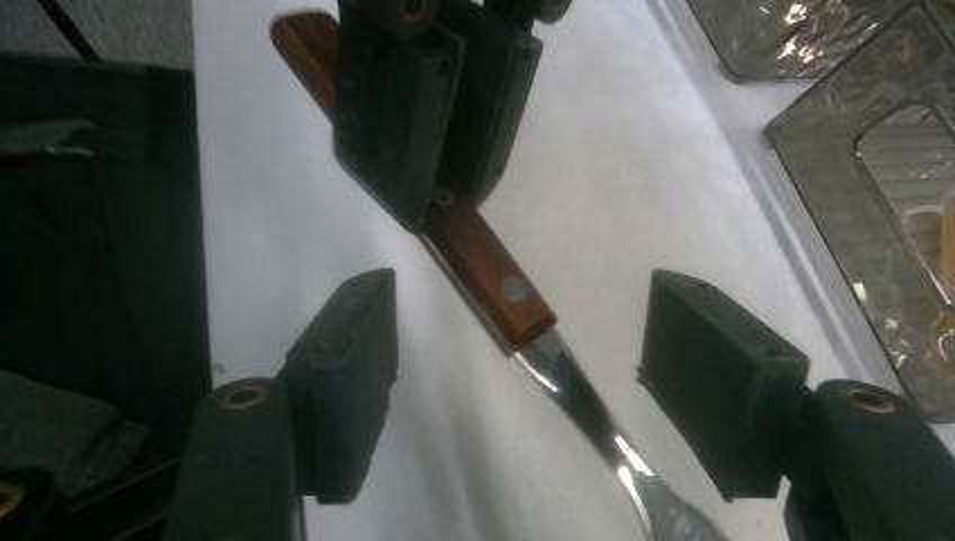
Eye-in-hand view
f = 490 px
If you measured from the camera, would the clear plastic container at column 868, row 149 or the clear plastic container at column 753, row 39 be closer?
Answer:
I'd say the clear plastic container at column 868, row 149.
